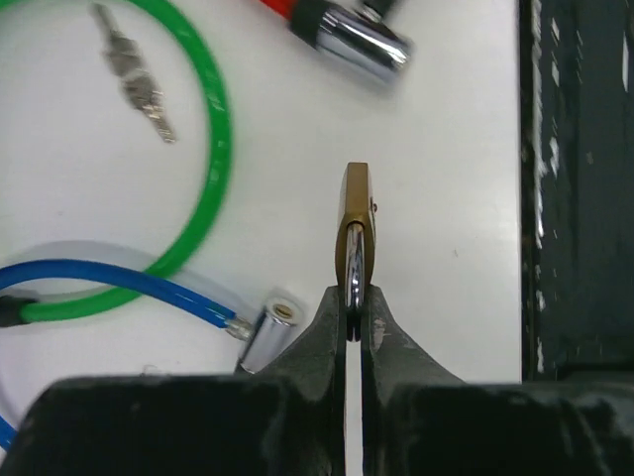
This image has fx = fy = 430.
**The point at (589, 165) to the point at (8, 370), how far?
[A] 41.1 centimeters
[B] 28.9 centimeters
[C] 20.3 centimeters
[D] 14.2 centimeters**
[A] 41.1 centimeters

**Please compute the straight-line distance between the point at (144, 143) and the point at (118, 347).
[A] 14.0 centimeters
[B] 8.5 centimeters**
[A] 14.0 centimeters

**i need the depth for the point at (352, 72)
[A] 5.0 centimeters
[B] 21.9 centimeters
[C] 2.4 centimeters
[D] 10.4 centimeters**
[B] 21.9 centimeters

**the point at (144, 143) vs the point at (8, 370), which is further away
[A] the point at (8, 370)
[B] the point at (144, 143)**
[A] the point at (8, 370)

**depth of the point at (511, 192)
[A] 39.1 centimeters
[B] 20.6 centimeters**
[B] 20.6 centimeters

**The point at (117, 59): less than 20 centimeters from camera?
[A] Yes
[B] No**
[B] No

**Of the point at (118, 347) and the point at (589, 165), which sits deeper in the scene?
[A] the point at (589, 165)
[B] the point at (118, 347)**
[B] the point at (118, 347)

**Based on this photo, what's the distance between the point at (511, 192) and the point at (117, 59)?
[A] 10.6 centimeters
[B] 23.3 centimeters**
[B] 23.3 centimeters

